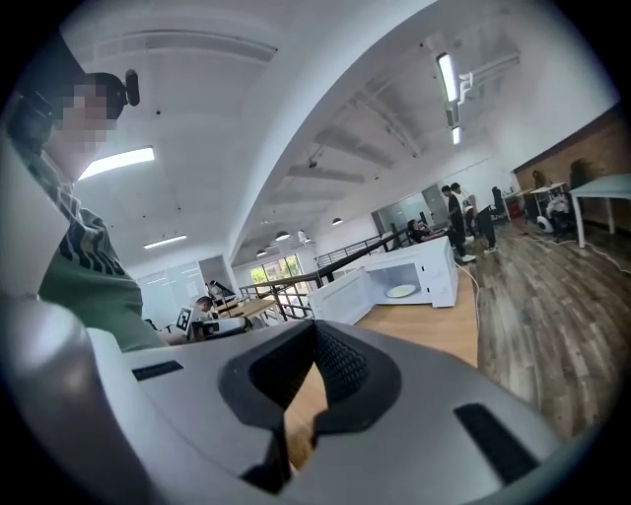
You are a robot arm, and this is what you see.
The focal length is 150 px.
[request] Is the spot at pixel (422, 157) less than 8 m from the camera? Answer yes or no.
[reply] Yes.
[request] The spot at pixel (365, 306) is how far from the camera? Report lengths in metres.
[reply] ~0.77 m.
[request] So how far away from us is the spot at pixel (325, 299) in this picture? Report lengths in metres.
[reply] ~0.66 m.
[request] Depth estimate for the spot at pixel (400, 155), please. Report lengths in metres.
[reply] ~4.49 m.
[request] I want to know how far the spot at pixel (247, 210) is from the camera. Report lengths in metres.
[reply] ~2.25 m.
[request] What's farther from the viewpoint: the spot at pixel (211, 228) or the spot at pixel (235, 151)?
[reply] The spot at pixel (211, 228).
